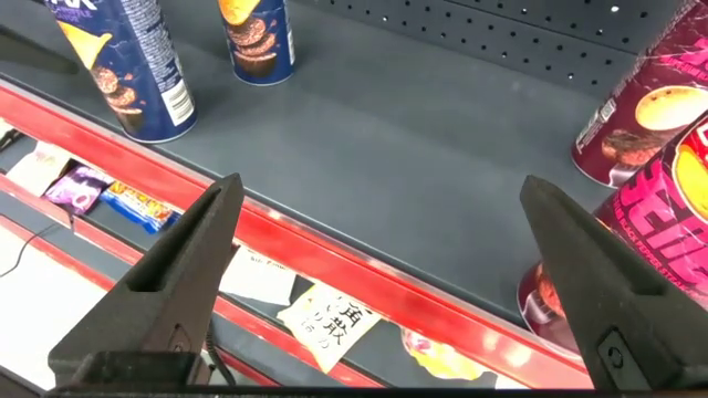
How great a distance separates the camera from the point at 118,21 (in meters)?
0.222

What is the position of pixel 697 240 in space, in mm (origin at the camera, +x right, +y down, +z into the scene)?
(130, 15, 134)

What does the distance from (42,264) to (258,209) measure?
129.7 centimetres

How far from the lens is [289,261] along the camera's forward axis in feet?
0.934

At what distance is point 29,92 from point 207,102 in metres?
0.175

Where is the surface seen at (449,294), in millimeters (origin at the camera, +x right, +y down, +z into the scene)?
(68, 65, 249)

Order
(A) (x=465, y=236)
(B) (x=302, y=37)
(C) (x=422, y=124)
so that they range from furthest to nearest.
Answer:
1. (B) (x=302, y=37)
2. (C) (x=422, y=124)
3. (A) (x=465, y=236)

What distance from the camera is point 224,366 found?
96.6cm

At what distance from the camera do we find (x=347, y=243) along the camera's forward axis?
0.266m

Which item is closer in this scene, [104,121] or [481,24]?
[104,121]

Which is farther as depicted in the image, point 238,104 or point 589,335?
point 238,104

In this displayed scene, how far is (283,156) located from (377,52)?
191 mm

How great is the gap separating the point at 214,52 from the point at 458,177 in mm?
298

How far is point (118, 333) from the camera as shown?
68 millimetres

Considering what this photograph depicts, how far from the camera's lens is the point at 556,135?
349mm

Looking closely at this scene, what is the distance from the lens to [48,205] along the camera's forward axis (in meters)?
0.764

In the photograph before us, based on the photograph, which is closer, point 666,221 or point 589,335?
point 589,335

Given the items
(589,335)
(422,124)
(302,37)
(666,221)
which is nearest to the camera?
(589,335)

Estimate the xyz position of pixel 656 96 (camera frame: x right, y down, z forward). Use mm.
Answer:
(217, -74, 254)

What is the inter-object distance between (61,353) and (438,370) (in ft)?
1.980

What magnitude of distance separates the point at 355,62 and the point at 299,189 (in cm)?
18.8

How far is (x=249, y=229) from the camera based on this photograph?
28.8 cm

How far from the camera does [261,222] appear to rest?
0.280 metres
